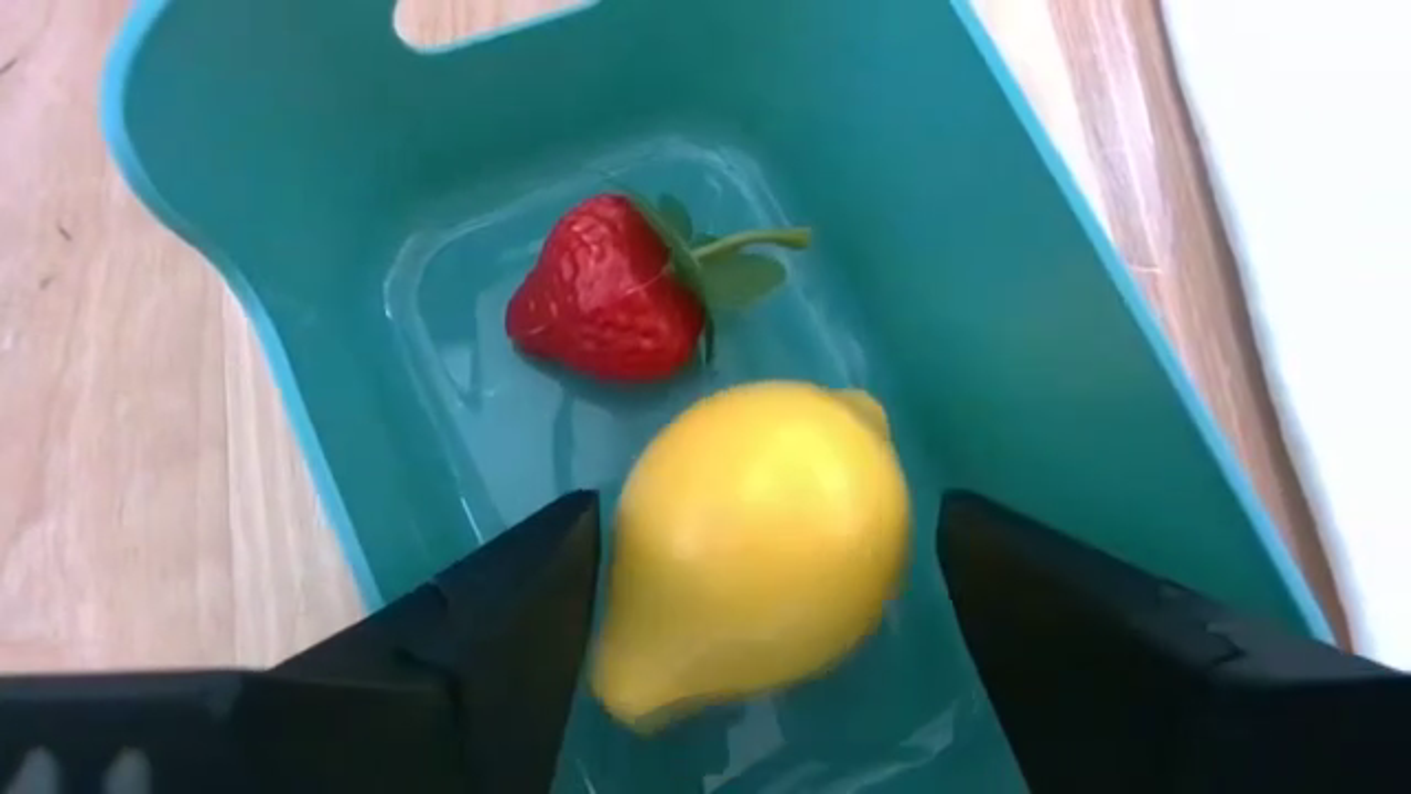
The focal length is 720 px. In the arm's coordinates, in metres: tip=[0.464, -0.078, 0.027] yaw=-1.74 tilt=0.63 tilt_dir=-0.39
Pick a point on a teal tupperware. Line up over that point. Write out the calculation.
Teal tupperware: at (289, 265)
Spot straight below the gripper: (777, 528)
Gap right in the image ≈ -0.073 m
Gap up in the image ≈ 0.036 m
Image right, in the arm's axes = (cos(yaw), sin(yaw)) = (cos(-1.74), sin(-1.74)) = (-0.168, -0.986)
Image up, in the arm's axes = (-sin(yaw), cos(yaw)) = (0.986, -0.168)
Move = gap right * image right + gap up * image up = -0.073 * (-0.168, -0.986) + 0.036 * (0.986, -0.168) = (0.048, 0.066) m
Target = tip + move = (0.464, -0.078) + (0.048, 0.066) = (0.512, -0.012) m
Distance to move = sqrt(0.048^2 + 0.066^2) = 0.082 m
Lined up before the move (within 0.02 m)? 0.082 >= 0.02, so no
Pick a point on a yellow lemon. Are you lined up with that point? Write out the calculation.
Yellow lemon: at (761, 541)
Spot straight below the gripper: (777, 528)
Gap right in the image ≈ -0.007 m
Gap up in the image ≈ -0.003 m
Image right, in the arm's axes = (cos(yaw), sin(yaw)) = (cos(-1.74), sin(-1.74)) = (-0.168, -0.986)
Image up, in the arm's axes = (-sin(yaw), cos(yaw)) = (0.986, -0.168)
Move = gap right * image right + gap up * image up = -0.007 * (-0.168, -0.986) + (-0.003) * (0.986, -0.168) = (-0.002, 0.007) m
Target = tip + move = (0.464, -0.078) + (-0.002, 0.007) = (0.462, -0.071) m
Distance to move = sqrt((-0.002)^2 + 0.007^2) = 0.007 m
Lined up (within 0.02 m)? 0.007 < 0.02, so yes
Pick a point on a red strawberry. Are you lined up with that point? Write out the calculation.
Red strawberry: at (607, 290)
Spot straight below the gripper: (777, 528)
Gap right in the image ≈ -0.028 m
Gap up in the image ≈ 0.038 m
Image right, in the arm's axes = (cos(yaw), sin(yaw)) = (cos(-1.74), sin(-1.74)) = (-0.168, -0.986)
Image up, in the arm's axes = (-sin(yaw), cos(yaw)) = (0.986, -0.168)
Move = gap right * image right + gap up * image up = -0.028 * (-0.168, -0.986) + 0.038 * (0.986, -0.168) = (0.042, 0.021) m
Target = tip + move = (0.464, -0.078) + (0.042, 0.021) = (0.506, -0.057) m
Distance to move = sqrt(0.042^2 + 0.021^2) = 0.047 m
Lined up (within 0.02 m)? 0.047 >= 0.02, so no
